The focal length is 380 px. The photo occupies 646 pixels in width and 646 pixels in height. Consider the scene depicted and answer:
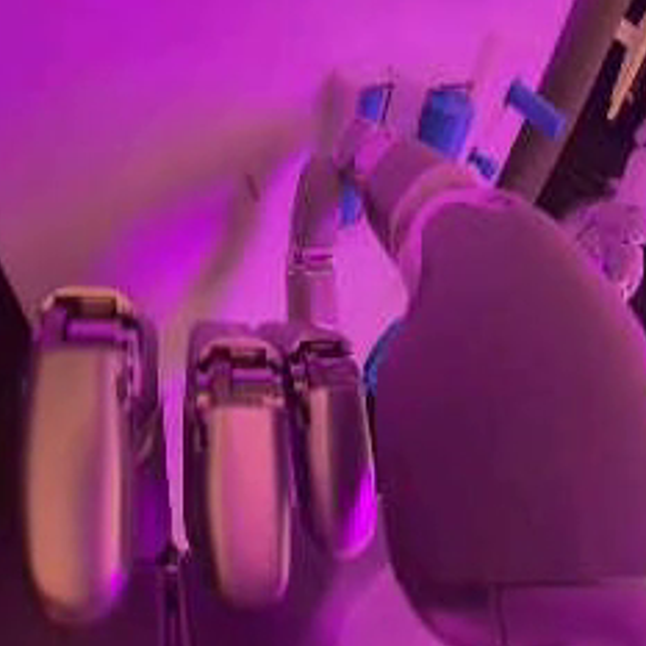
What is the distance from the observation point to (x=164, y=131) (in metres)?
0.093

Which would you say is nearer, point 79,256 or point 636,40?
point 79,256

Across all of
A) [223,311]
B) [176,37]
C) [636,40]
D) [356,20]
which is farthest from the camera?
[636,40]

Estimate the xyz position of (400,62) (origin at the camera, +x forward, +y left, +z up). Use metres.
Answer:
(0.142, -0.032, 0.090)

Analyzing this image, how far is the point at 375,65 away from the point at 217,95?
69 millimetres

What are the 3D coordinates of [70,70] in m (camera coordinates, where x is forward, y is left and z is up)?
(0.066, 0.058, 0.043)

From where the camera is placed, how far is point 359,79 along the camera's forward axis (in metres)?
0.132

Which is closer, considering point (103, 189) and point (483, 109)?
point (103, 189)

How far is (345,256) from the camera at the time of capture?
211mm

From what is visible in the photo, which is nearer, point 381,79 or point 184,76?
point 184,76

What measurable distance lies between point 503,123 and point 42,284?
1.016ft

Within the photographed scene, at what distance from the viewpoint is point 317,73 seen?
11.7 cm

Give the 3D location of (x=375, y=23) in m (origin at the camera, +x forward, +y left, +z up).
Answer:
(0.120, -0.018, 0.089)

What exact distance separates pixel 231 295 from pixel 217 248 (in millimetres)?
25

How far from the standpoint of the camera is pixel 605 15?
33.3 centimetres

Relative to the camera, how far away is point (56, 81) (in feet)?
0.214

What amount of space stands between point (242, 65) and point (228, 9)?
15 millimetres

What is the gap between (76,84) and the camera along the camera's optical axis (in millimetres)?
69

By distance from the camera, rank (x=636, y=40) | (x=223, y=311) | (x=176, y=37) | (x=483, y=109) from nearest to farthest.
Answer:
(x=176, y=37)
(x=223, y=311)
(x=483, y=109)
(x=636, y=40)

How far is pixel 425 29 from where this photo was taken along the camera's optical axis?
139 mm

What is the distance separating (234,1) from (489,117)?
220mm

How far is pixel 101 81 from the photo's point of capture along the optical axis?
7.3cm
